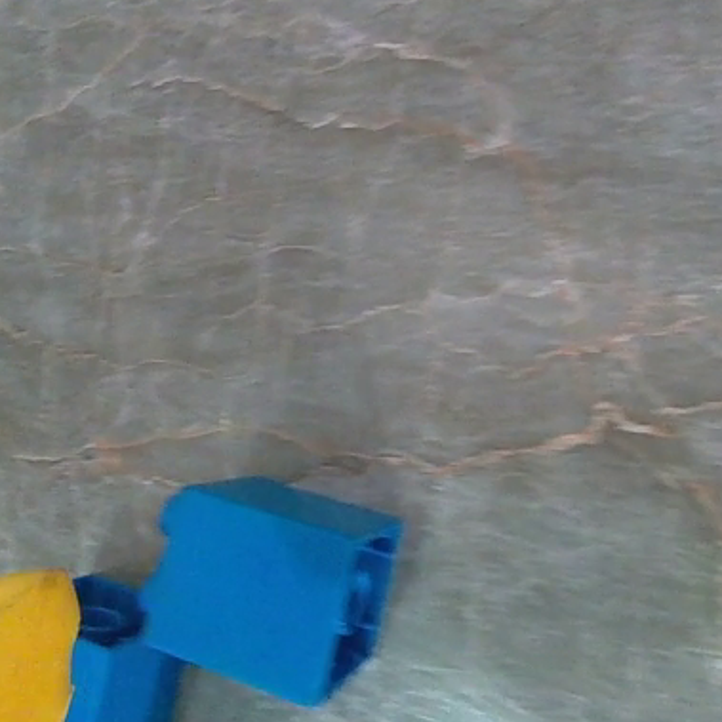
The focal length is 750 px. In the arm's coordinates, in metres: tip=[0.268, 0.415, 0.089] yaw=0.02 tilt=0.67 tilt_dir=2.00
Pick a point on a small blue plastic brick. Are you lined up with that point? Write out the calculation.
Small blue plastic brick: at (265, 591)
Going straight down, the gripper lands at: (512, 540)
Offset right in the picture ≈ -0.041 m
Offset up in the picture ≈ -0.007 m
Picture right, in the arm's axes = (cos(yaw), sin(yaw)) = (cos(0.02), sin(0.02)) = (1.000, 0.020)
Picture up, in the arm's axes = (-sin(yaw), cos(yaw)) = (-0.020, 1.000)
Move = offset right * picture right + offset up * picture up = -0.041 * (1.000, 0.020) + (-0.007) * (-0.020, 1.000) = (-0.041, -0.008) m
New position = tip + move = (0.268, 0.415) + (-0.041, -0.008) = (0.227, 0.407) m
Distance to move = sqrt((-0.041)^2 + (-0.008)^2) = 0.042 m
Lined up (within 0.02 m)? 0.042 >= 0.02, so no
